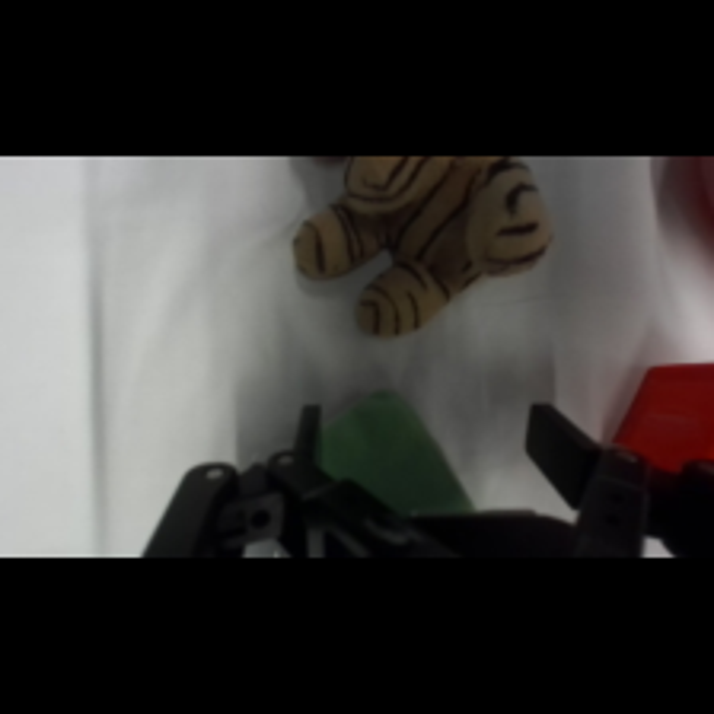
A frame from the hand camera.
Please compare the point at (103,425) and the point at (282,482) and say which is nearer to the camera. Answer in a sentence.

Between the point at (103,425) and the point at (282,482), the one more in the foreground is the point at (282,482).

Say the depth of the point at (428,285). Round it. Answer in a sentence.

As far as I can tell, the point at (428,285) is 16 cm from the camera.

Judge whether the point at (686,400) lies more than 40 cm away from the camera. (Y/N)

N

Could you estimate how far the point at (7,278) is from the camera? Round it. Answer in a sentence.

The scene depth at the point at (7,278) is 18 cm.

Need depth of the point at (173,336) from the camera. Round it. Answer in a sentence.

The estimated depth of the point at (173,336) from the camera is 18 cm.

